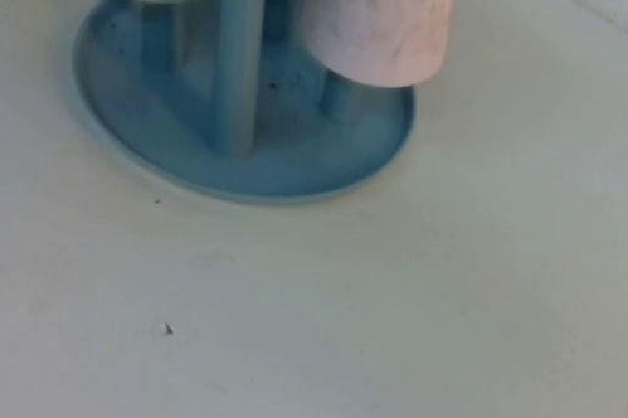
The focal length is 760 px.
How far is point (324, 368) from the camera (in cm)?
35.9
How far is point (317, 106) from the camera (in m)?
0.443
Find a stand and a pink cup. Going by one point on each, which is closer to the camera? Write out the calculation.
Stand: at (364, 144), depth ~ 43.8 cm
Pink cup: at (383, 39), depth ~ 36.1 cm
Comparison: 36.1 < 43.8
Closer to the camera: pink cup
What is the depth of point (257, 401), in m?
0.342
